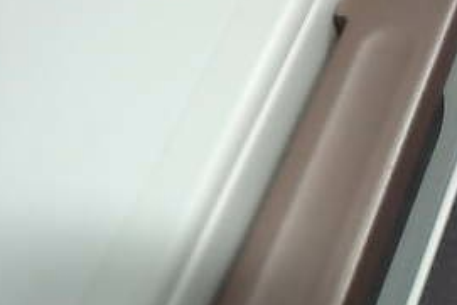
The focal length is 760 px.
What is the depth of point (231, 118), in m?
0.15
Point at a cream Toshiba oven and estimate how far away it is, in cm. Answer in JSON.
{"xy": [76, 88], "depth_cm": 17.0}
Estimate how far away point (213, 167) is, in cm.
14.7
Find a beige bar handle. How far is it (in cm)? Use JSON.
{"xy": [306, 277], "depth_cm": 14.1}
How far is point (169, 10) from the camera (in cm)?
17.2
